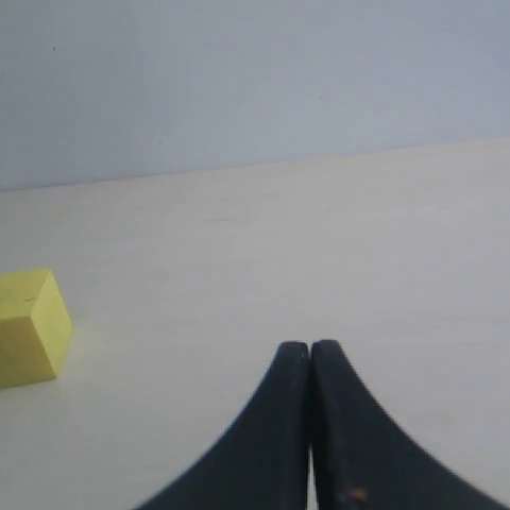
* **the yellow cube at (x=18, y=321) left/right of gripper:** left
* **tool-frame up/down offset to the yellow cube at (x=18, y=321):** down by 4.2 inches
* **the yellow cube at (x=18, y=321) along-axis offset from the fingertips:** 8.6 inches
